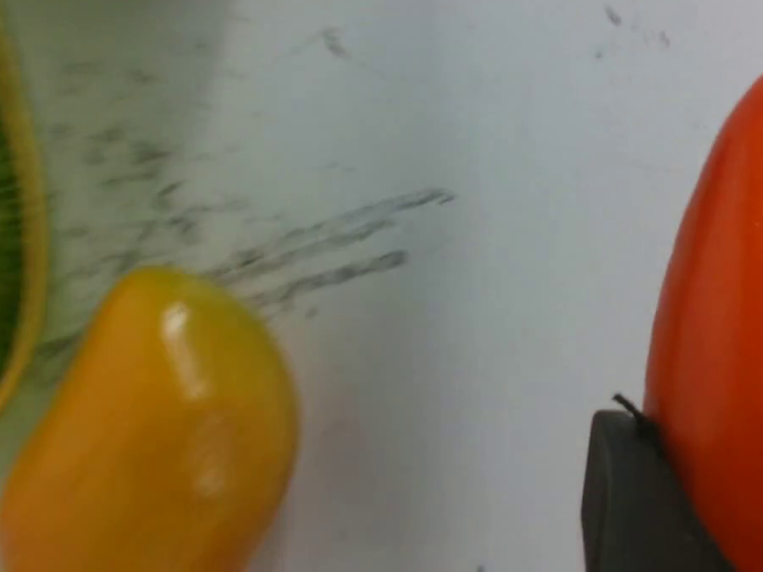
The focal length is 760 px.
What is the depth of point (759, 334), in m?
0.092
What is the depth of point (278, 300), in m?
0.215
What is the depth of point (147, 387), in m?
0.174
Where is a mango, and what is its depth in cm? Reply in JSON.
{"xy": [155, 427], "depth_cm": 17.3}
